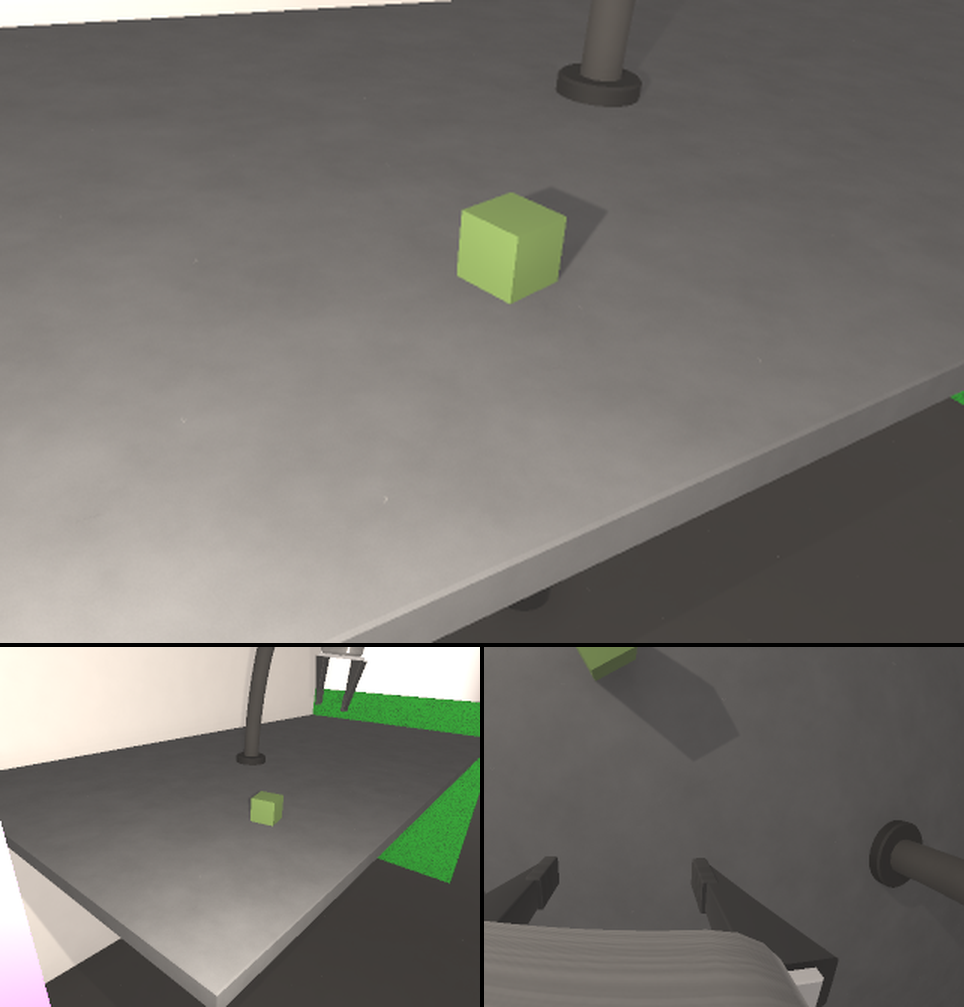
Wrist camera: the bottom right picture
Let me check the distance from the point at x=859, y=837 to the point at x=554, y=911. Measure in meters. 0.381 meters
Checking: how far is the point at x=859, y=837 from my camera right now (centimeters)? 44.5 centimeters
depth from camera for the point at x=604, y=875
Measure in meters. 0.365 meters
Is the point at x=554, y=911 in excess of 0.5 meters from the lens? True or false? false
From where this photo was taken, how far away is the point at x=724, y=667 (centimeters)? 35.7 centimeters
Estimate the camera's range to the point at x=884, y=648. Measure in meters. 0.410 meters
